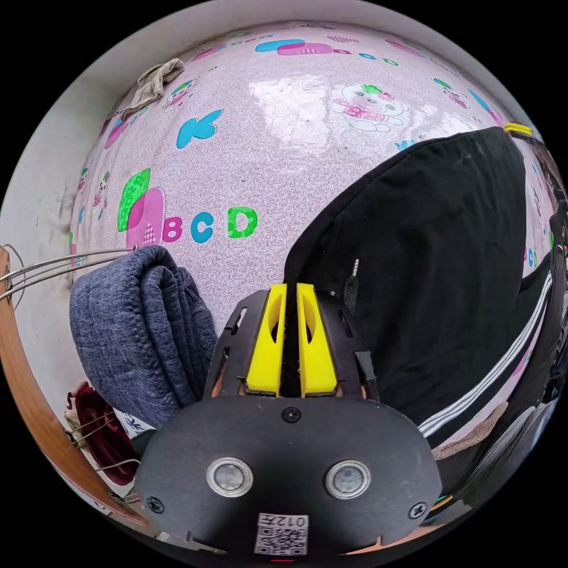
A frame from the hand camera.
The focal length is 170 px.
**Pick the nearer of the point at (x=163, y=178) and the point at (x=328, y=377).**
The point at (x=328, y=377)

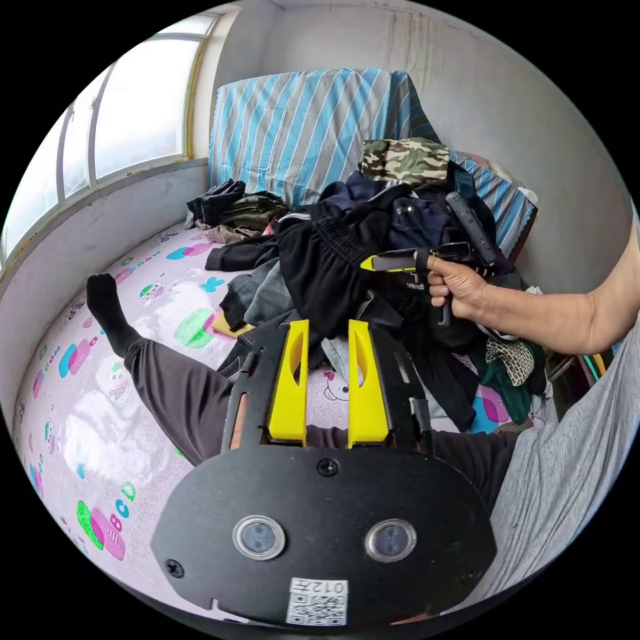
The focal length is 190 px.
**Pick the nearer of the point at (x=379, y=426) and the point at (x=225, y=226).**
The point at (x=379, y=426)

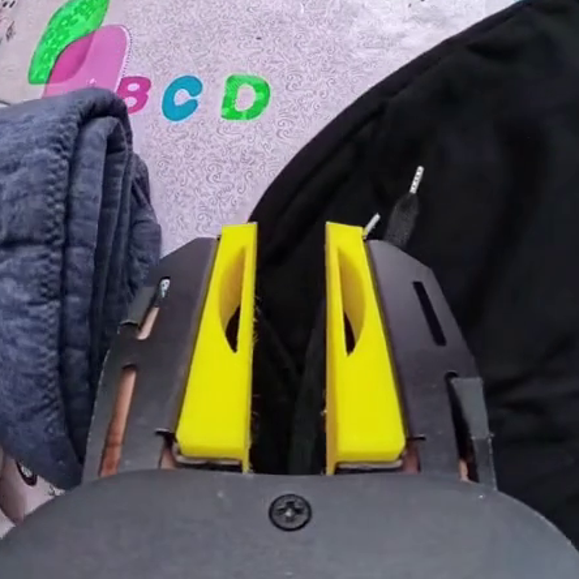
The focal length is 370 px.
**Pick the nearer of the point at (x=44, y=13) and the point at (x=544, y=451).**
The point at (x=544, y=451)

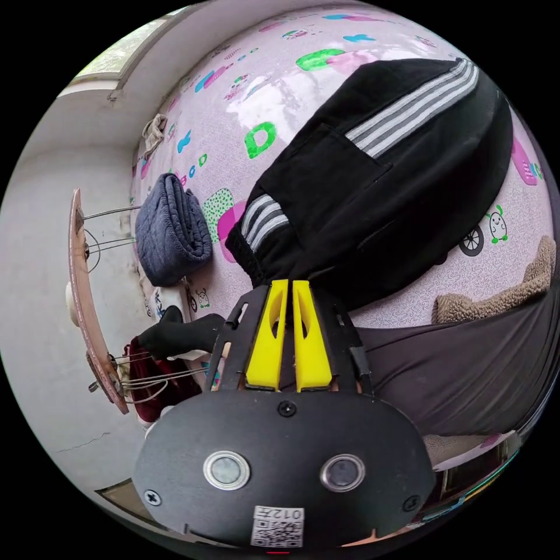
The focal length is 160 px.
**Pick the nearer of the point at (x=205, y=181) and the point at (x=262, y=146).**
The point at (x=262, y=146)

